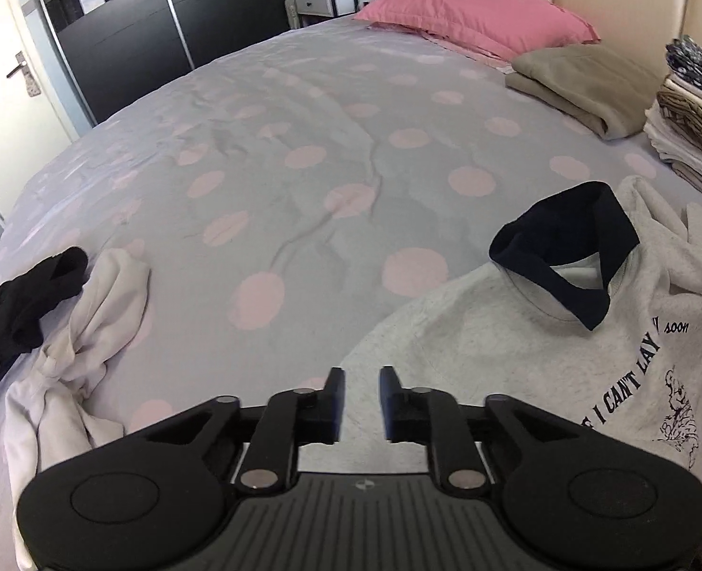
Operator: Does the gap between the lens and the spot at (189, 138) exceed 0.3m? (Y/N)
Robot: Y
